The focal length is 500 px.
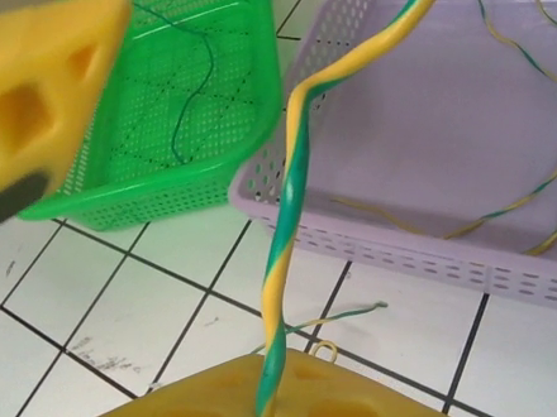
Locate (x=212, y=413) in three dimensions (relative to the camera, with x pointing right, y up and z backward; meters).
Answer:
(-0.009, -0.029, -0.071)

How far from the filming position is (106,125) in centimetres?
56.9

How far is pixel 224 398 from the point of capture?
73 mm

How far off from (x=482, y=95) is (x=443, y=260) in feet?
0.63

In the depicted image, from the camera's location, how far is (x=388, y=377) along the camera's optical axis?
34.4 cm

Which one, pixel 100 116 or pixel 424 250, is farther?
pixel 100 116

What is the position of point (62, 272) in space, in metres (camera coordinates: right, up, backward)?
(-0.210, -0.062, -0.478)

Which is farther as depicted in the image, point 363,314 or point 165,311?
point 165,311

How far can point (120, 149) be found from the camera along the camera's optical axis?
547mm

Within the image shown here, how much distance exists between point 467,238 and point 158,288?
0.843 ft

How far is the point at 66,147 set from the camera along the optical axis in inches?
3.54

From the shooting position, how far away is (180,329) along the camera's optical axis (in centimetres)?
40.9

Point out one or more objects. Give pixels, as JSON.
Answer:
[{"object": "dark cable", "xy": [210, 56]}, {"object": "twisted green-and-yellow cable", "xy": [294, 178]}, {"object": "short strand", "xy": [348, 314]}]

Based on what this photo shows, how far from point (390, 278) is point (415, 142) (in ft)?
0.42

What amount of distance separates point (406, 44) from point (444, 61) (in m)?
0.05

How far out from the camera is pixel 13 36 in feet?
0.28

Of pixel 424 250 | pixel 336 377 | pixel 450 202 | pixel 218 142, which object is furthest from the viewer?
pixel 218 142

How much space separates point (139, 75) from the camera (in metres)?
0.61
